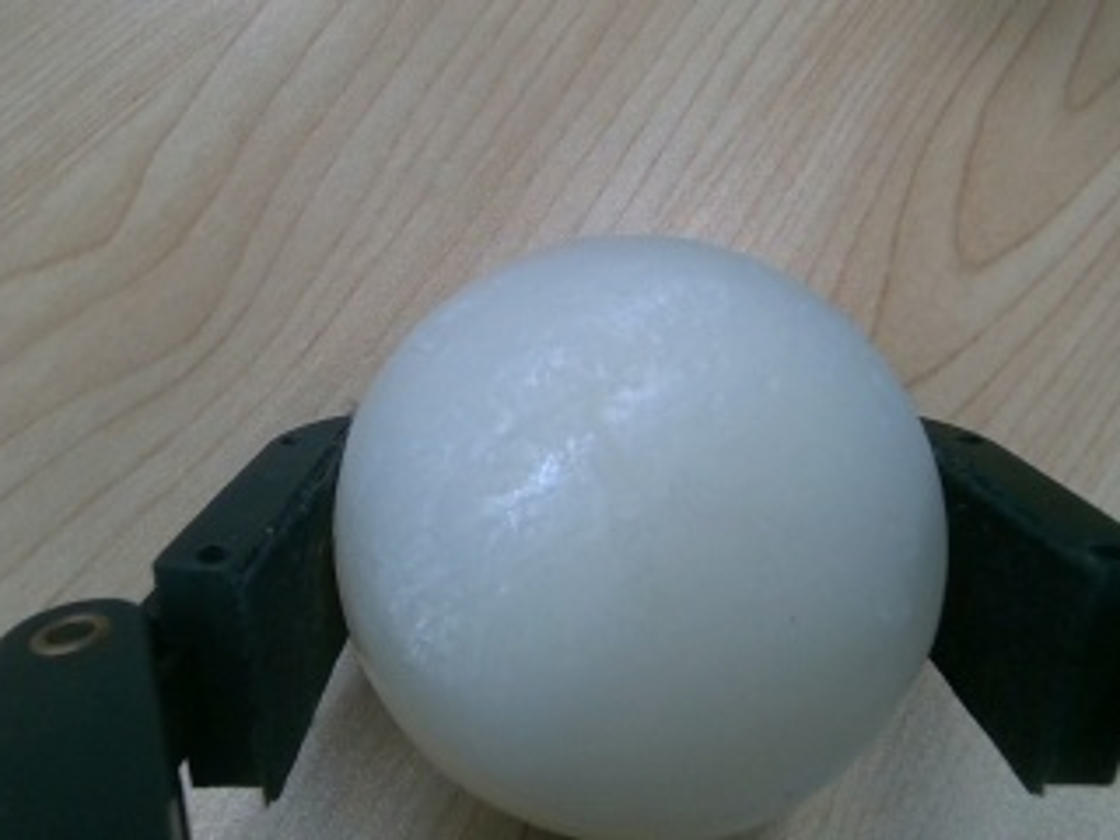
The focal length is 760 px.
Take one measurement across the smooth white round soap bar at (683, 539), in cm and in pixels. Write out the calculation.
Actual size: about 5.9 cm
Edges: (337, 539), (943, 539)
Apparent size = 943 - 337 = 606 px
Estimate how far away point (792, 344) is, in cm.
7.3
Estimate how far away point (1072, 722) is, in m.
0.068
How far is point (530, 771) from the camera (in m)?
0.066
